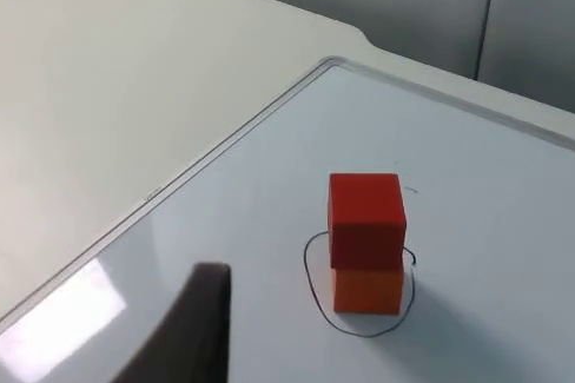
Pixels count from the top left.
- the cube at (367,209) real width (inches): 2.0
